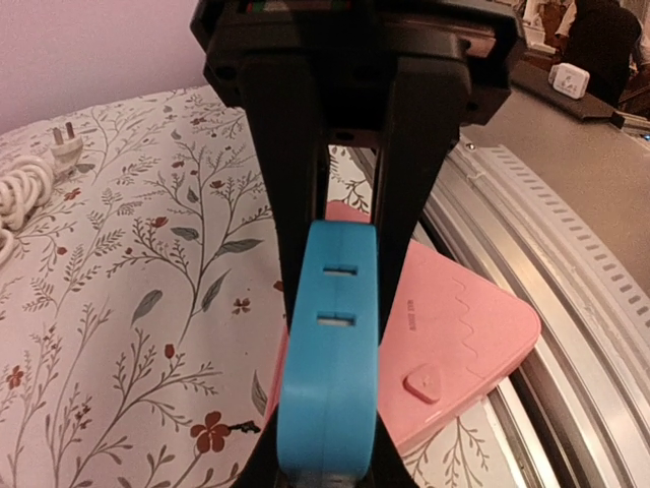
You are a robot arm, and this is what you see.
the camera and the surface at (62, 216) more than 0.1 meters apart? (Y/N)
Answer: Y.
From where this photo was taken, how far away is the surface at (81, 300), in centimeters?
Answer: 17.3 centimeters.
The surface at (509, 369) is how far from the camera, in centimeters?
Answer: 12.4 centimeters.
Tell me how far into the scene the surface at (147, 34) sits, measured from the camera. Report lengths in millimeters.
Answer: 440 millimeters.
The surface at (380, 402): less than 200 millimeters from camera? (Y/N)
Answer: Y.
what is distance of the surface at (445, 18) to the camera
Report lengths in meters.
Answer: 0.079 meters.
